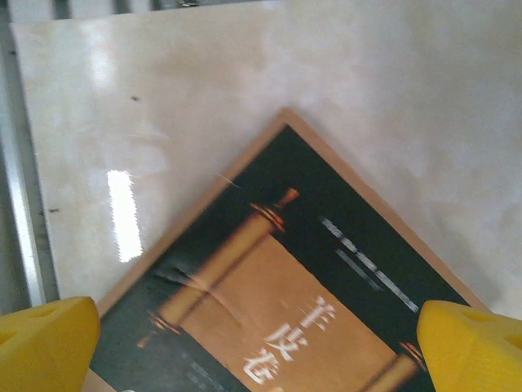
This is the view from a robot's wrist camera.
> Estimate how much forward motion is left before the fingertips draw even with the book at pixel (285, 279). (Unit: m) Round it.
Close to 0.04 m.
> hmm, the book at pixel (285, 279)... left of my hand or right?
I'd say right.
